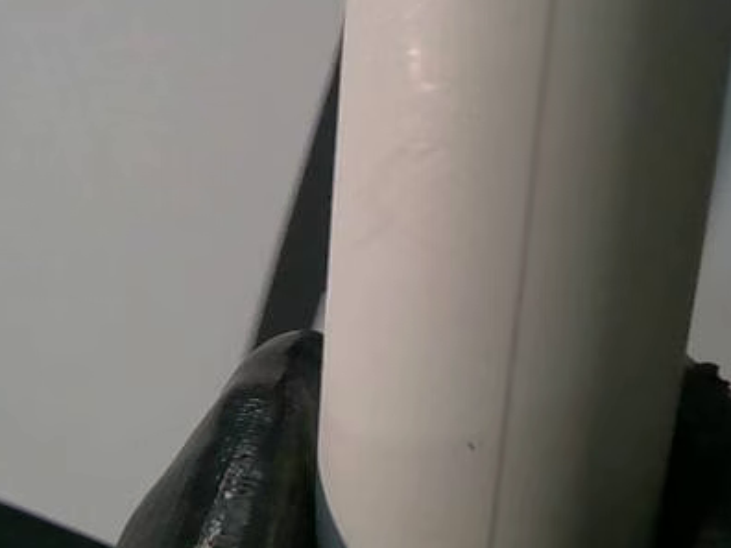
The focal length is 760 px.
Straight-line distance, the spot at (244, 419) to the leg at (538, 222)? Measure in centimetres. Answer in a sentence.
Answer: The distance is about 3.2 centimeters.
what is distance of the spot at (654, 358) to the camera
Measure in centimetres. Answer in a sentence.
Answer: That's 6.1 centimeters.
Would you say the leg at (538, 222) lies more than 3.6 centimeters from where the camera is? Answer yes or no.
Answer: Yes
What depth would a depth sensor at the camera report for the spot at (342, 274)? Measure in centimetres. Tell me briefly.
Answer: Roughly 6.5 centimeters.
